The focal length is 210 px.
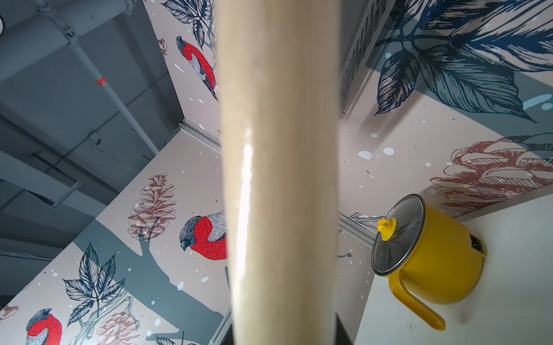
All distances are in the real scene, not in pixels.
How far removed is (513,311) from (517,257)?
0.247 ft

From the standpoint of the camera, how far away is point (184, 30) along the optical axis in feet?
1.89

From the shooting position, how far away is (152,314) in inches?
27.13

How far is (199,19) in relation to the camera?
520 mm

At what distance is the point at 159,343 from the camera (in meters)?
0.66

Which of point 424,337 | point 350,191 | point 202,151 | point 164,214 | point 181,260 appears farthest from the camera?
point 202,151

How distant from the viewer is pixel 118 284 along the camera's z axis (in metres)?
0.72

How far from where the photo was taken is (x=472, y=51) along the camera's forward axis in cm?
28.1

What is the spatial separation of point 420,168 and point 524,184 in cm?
16.1

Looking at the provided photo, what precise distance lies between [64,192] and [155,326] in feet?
7.40

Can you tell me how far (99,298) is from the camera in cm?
69.8

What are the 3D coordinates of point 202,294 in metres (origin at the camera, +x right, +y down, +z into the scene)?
(-0.240, 0.374, 0.719)

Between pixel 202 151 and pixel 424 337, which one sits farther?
pixel 202 151

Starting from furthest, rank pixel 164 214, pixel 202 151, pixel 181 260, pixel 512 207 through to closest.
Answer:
pixel 202 151
pixel 164 214
pixel 181 260
pixel 512 207

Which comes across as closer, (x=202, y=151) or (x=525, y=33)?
(x=525, y=33)

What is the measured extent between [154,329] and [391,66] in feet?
2.94

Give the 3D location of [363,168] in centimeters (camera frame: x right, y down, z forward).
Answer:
(23.9, -1.0, 57.9)

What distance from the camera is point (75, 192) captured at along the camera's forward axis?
7.487ft

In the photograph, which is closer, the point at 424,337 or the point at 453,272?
the point at 453,272

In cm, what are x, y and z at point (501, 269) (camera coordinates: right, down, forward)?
(35.2, 14.2, 32.0)

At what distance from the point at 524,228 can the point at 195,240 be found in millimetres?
839

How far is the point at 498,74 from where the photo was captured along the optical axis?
0.28 m

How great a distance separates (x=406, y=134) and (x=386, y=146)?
54mm
